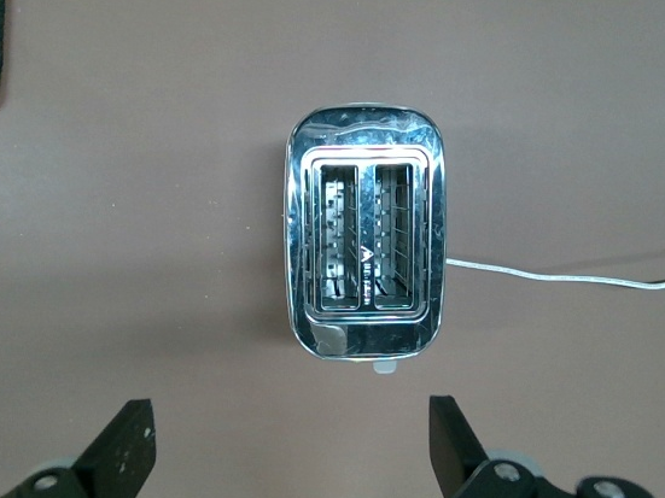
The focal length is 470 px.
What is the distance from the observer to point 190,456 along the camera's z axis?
2.167 feet

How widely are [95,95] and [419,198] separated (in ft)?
1.47

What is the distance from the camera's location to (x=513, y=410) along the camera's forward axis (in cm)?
66.7

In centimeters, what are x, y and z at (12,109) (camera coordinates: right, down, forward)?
(-42.2, -18.5, 59.7)

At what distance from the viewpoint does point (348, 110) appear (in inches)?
17.10

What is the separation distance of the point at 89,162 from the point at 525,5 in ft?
2.00

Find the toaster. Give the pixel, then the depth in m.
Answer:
(367,246), 0.451 m

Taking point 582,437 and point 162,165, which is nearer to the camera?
point 162,165

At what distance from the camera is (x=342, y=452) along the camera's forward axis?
26.26 inches

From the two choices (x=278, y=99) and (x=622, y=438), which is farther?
(x=622, y=438)

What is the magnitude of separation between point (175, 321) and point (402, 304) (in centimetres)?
33.4

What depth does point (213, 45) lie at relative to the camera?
59.5 cm

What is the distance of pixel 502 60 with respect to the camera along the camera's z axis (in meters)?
0.61

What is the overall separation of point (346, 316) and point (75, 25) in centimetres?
51.5

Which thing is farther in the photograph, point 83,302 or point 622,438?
point 622,438

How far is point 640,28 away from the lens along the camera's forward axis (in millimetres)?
608

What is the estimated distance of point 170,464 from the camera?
66.1 cm

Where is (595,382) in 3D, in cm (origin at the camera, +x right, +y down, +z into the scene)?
(36.9, 18.8, 66.4)
